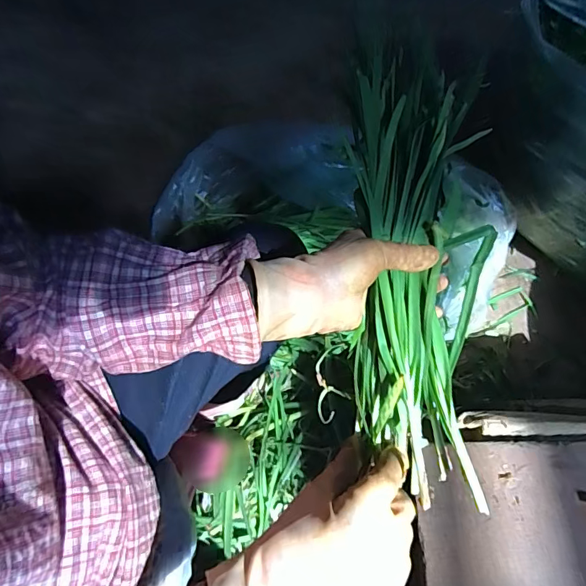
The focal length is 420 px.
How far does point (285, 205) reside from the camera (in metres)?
0.797

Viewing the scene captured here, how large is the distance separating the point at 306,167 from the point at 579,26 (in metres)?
0.465

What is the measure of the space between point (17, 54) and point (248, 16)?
0.685 meters

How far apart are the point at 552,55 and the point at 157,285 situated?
688 mm

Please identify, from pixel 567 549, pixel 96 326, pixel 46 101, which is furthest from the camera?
pixel 46 101

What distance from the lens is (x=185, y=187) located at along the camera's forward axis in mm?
776

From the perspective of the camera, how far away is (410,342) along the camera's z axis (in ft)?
1.120

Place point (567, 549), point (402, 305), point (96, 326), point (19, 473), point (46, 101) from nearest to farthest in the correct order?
point (19, 473) → point (96, 326) → point (402, 305) → point (567, 549) → point (46, 101)

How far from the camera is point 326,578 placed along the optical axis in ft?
0.949

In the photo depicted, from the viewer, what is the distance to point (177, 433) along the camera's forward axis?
467 mm

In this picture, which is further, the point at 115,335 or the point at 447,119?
the point at 447,119

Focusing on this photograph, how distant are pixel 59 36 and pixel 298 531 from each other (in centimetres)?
146.4

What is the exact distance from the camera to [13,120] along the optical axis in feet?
3.477

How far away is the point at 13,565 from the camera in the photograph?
0.234m

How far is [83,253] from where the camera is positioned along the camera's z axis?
32.8 centimetres

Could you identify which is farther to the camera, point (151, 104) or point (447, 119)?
point (151, 104)

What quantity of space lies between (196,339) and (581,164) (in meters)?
0.694

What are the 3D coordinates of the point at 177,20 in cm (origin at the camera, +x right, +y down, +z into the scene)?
(-36.5, -86.3, 134.4)

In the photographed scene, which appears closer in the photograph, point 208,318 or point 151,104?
point 208,318

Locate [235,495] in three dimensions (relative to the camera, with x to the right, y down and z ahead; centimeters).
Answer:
(-8.7, 30.7, 64.4)

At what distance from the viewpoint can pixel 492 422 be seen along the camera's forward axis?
453mm

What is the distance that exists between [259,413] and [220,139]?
489 mm

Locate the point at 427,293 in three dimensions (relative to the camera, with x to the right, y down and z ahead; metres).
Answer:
(0.112, 0.001, 0.353)
